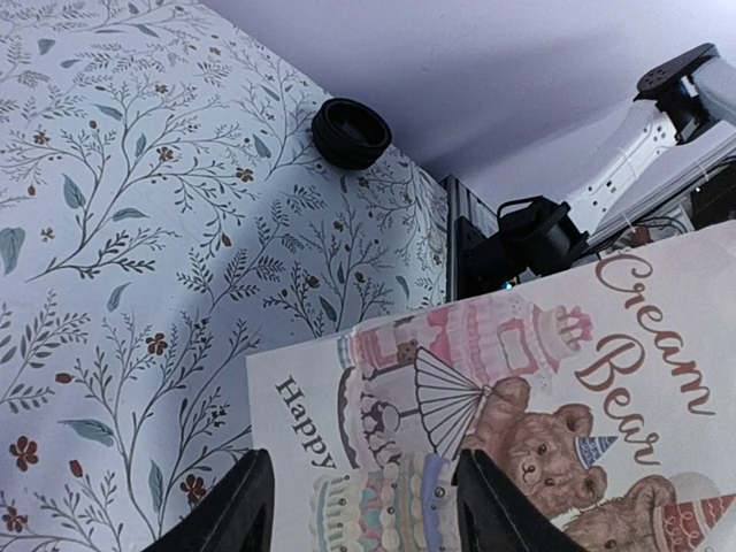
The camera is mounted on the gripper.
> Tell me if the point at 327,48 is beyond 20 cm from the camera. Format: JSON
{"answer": true}
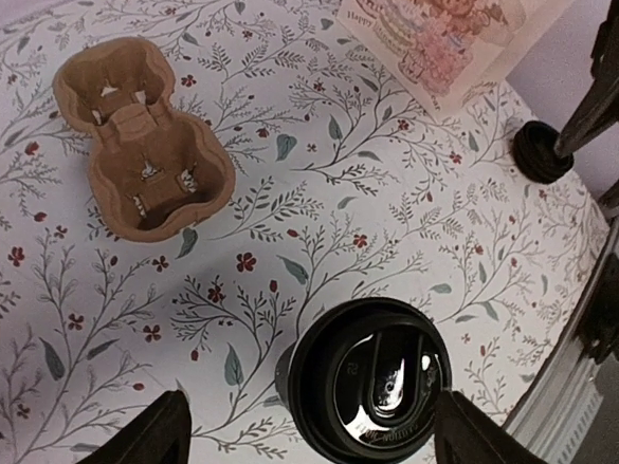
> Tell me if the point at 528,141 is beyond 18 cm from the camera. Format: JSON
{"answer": true}
